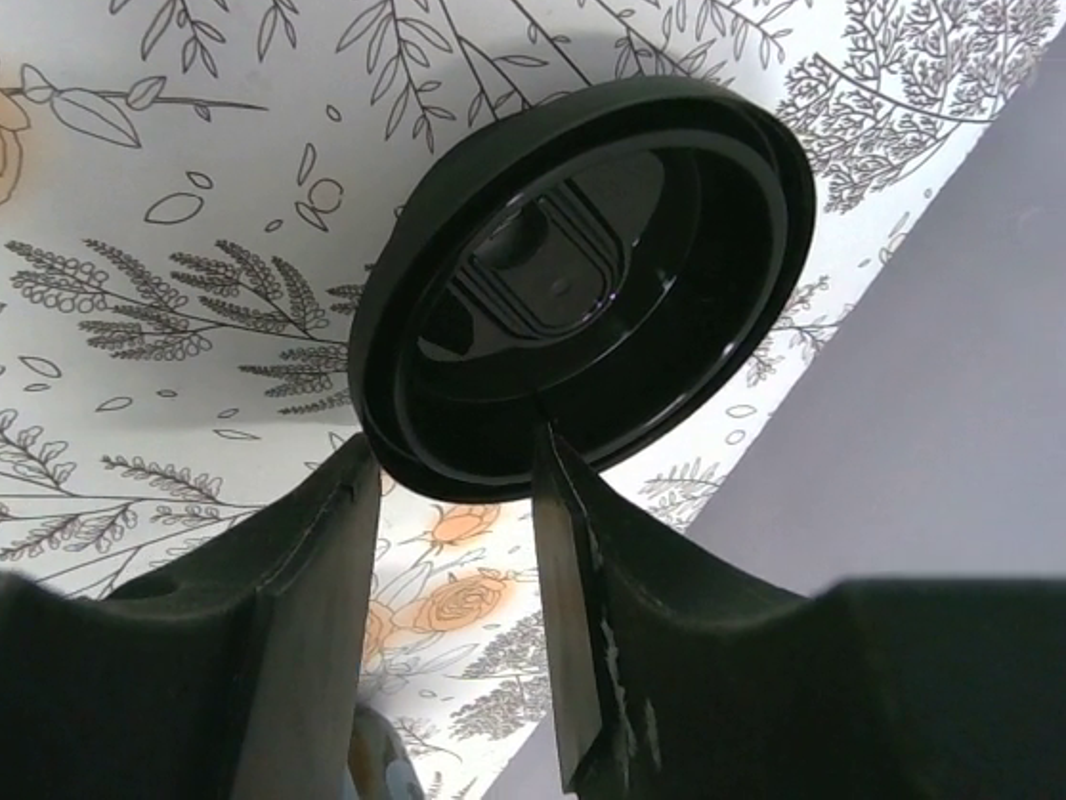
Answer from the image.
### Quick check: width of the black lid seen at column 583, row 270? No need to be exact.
Probably around 91 mm.

